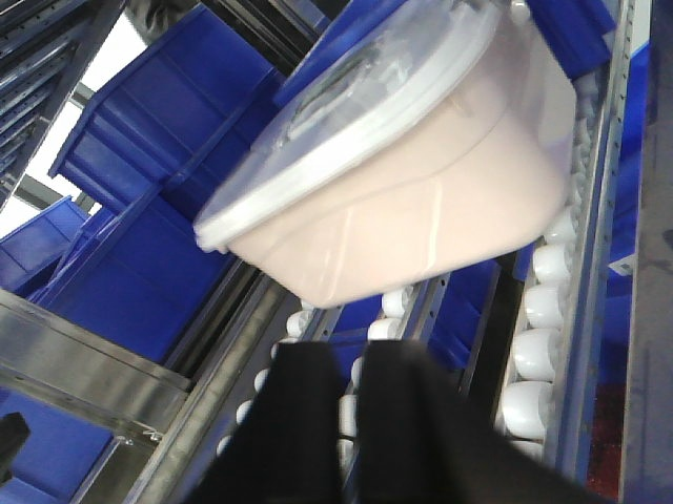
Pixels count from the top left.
Let me check the distance from the spot at pixel 223,408 to the bin at 421,211. (in mm) Tell me briefly.
Looks like 386 mm.
Less than 600 mm between the lens and the bin at 421,211? Write 1 for yes and 0 for no.
1
Which object has the greater depth, the spot at pixel 402,453 or the spot at pixel 600,282? Tell me briefly.
The spot at pixel 600,282 is farther.
depth from camera for the spot at pixel 459,185
(in mm) Tell me briefly.
Roughly 301 mm.
